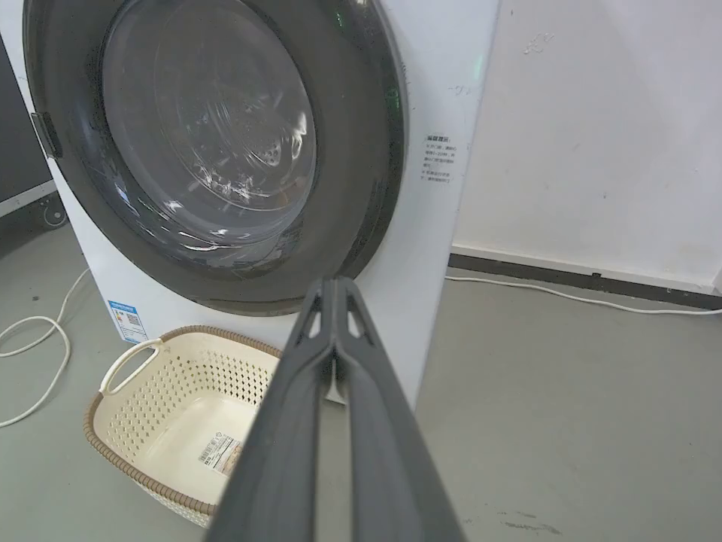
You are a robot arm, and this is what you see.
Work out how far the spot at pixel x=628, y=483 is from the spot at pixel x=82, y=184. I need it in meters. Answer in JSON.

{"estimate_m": 0.942}

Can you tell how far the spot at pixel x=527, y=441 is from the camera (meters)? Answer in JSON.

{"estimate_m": 0.652}

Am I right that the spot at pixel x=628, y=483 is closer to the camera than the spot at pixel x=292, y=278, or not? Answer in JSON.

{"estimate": false}

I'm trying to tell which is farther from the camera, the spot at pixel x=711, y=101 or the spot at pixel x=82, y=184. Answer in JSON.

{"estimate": "spot at pixel x=711, y=101"}

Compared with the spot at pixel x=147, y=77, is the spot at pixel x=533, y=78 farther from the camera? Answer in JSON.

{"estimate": true}

